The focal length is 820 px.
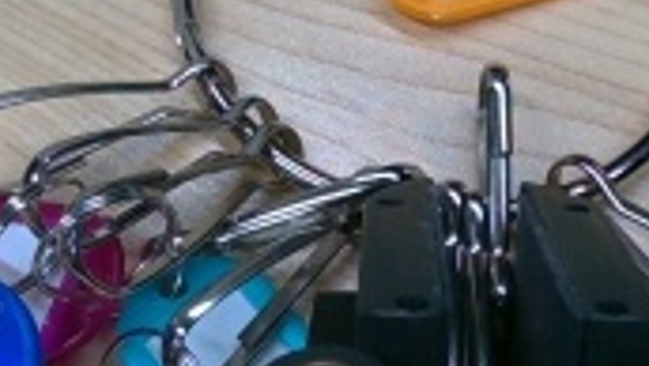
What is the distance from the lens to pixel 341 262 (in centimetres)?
11.2

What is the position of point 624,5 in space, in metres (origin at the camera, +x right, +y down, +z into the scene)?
(0.049, -0.029, 0.132)

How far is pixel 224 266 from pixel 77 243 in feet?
0.063

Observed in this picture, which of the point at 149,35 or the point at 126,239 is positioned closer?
the point at 126,239

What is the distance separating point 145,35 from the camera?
135mm

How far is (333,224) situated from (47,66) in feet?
0.180

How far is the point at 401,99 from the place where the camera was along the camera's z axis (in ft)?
0.415

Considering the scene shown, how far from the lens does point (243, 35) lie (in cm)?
13.4

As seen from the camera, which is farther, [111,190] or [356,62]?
[356,62]

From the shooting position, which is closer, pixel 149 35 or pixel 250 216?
pixel 250 216

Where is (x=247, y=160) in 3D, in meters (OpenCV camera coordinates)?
(-0.010, -0.003, 0.117)

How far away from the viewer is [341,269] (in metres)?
0.111

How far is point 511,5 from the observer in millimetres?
132

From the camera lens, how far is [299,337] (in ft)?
0.350

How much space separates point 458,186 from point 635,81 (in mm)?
42

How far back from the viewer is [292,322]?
4.26 inches

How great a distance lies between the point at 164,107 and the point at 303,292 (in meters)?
0.037

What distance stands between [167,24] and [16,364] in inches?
2.44

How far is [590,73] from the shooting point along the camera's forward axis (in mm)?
126

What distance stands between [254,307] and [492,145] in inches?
1.51

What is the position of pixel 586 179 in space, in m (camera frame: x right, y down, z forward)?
(0.037, -0.001, 0.113)
